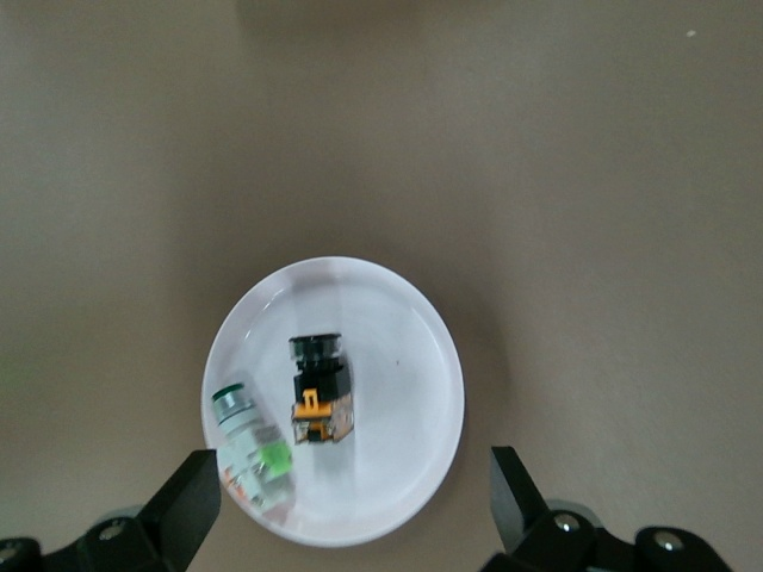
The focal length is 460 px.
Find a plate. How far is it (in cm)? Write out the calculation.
Position in the image: (419, 359)
Opposite edges: (333, 256), (333, 547)
Size in pixels = 547 - 256 = 291 px
True size ≈ 18.8 cm
Depth = focal length · true size / size in pixels = 460 · 18.8 / 291 = 29.7 cm
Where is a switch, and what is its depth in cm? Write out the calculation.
Position in the image: (320, 393)
Opposite edges: (321, 335), (323, 442)
Size in pixels = √((323 - 321)² + (442 - 335)²) = 107 px
True size ≈ 6.6 cm
Depth = focal length · true size / size in pixels = 460 · 6.6 / 107 = 28.4 cm
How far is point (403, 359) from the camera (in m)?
0.305
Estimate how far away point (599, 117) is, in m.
0.303
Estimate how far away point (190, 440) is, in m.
0.343
